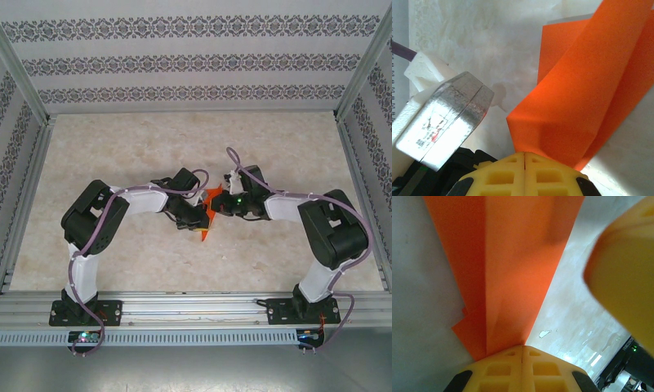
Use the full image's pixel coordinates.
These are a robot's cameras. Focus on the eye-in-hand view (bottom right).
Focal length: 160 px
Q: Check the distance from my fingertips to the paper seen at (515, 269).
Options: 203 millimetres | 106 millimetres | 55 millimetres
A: 55 millimetres
